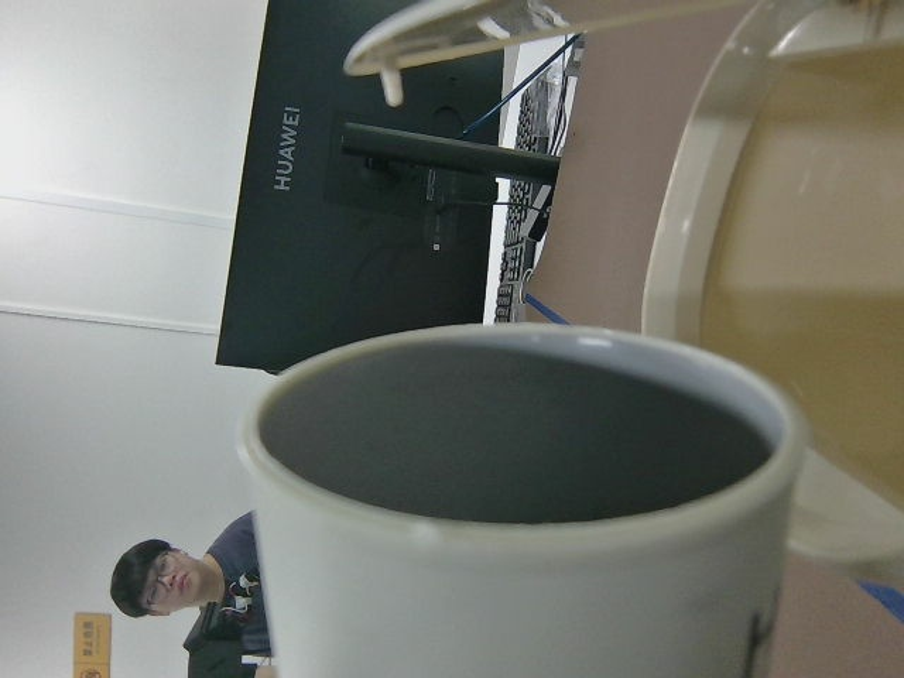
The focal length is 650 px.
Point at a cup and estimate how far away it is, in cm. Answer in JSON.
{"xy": [503, 500], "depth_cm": 14.1}
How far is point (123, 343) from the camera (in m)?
2.51
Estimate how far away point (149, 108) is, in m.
2.35
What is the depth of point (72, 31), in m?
2.26
